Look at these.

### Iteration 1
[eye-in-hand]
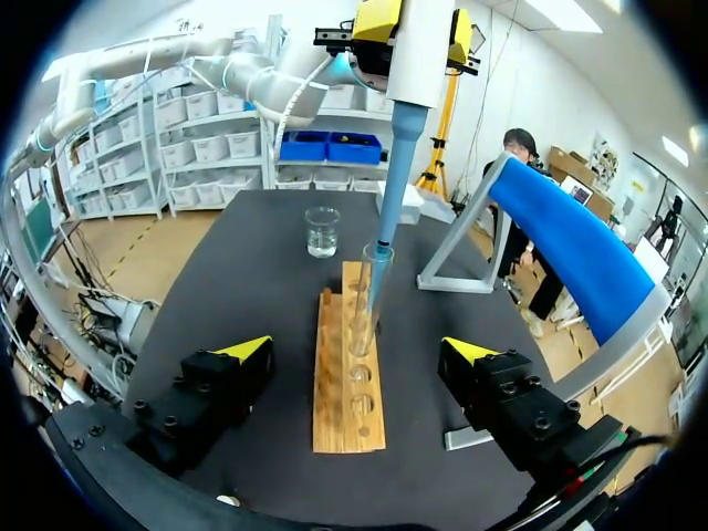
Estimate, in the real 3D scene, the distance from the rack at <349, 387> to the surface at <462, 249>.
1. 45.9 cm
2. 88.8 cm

1


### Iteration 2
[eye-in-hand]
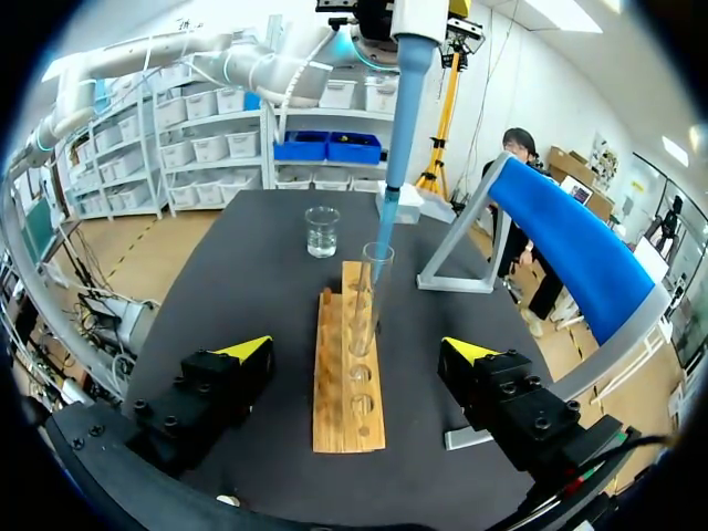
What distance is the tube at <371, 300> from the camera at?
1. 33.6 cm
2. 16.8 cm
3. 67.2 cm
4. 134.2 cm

2

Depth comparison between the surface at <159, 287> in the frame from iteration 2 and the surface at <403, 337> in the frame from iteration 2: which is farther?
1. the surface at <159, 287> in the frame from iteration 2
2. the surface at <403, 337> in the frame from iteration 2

1

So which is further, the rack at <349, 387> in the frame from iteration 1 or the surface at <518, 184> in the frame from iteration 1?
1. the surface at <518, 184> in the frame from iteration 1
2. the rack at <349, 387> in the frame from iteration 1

1


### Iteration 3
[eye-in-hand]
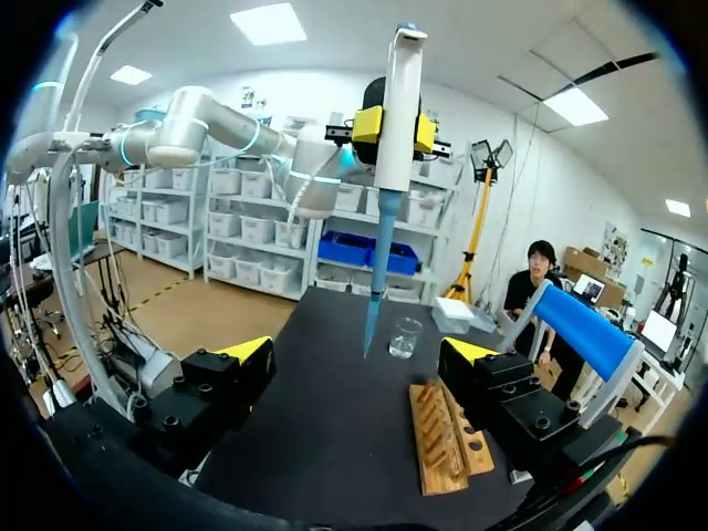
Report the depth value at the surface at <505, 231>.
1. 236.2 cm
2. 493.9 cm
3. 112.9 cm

1

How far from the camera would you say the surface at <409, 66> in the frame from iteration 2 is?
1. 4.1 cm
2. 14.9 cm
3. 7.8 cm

3

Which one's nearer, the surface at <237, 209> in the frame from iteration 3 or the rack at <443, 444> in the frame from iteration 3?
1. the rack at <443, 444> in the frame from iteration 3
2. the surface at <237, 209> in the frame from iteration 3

1

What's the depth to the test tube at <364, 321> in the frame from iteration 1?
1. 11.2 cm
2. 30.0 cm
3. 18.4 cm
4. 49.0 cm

3

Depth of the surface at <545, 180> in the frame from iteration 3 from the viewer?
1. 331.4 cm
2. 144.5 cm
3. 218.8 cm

3

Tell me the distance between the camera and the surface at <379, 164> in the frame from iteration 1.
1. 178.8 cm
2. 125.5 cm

1

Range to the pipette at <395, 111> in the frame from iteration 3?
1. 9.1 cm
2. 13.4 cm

2

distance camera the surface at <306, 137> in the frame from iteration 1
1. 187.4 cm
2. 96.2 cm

1

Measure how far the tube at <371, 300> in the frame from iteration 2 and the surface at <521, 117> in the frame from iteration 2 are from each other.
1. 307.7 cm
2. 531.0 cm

1

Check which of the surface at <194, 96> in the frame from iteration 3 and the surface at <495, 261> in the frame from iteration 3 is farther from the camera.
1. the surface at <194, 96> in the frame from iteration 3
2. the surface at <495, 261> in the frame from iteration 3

2

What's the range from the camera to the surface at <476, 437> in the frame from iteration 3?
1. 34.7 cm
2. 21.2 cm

2

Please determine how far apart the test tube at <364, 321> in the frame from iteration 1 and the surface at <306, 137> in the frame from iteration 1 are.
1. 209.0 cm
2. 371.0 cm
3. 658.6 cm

1

